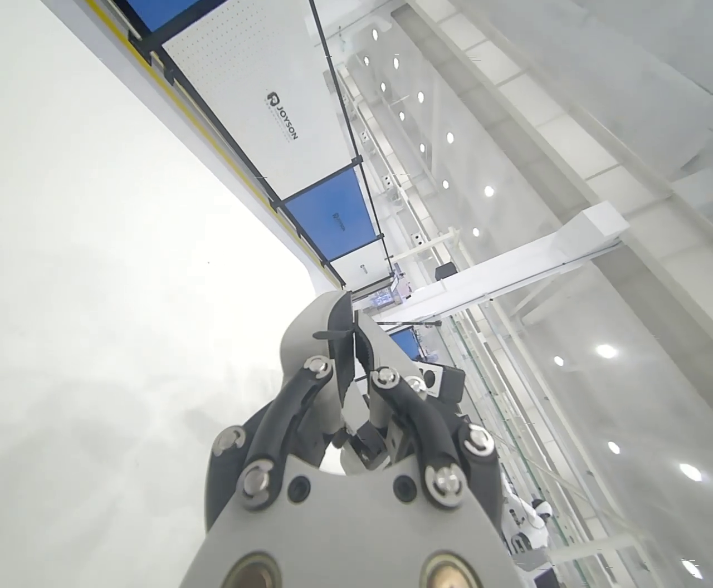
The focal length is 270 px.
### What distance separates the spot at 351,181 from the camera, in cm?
241.9

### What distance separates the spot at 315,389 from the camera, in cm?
8.8

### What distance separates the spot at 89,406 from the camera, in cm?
15.7

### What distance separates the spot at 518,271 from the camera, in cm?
306.4

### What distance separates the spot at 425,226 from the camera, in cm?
509.1

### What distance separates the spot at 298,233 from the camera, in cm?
288.1

